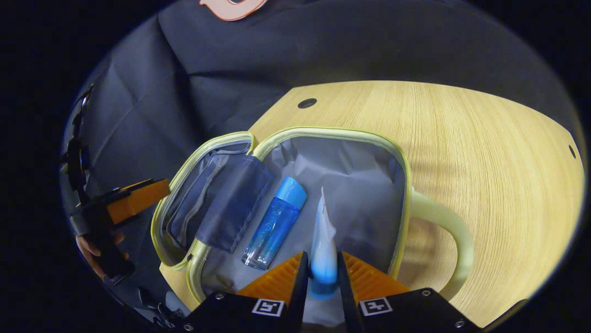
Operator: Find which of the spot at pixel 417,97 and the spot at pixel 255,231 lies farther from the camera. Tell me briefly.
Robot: It would be the spot at pixel 417,97.
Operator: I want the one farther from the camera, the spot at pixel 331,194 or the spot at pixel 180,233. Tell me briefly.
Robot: The spot at pixel 180,233, it's more distant.
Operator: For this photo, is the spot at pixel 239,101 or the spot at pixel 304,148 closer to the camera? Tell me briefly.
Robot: The spot at pixel 304,148 is nearer.
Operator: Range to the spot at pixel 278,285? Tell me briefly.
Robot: Roughly 8.5 cm.
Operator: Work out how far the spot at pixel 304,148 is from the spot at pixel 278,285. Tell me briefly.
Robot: About 22.9 cm.
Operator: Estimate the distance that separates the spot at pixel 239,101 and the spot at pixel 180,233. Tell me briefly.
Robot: They're about 56.9 cm apart.
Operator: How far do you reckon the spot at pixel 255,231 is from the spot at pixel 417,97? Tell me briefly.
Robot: approx 43.7 cm
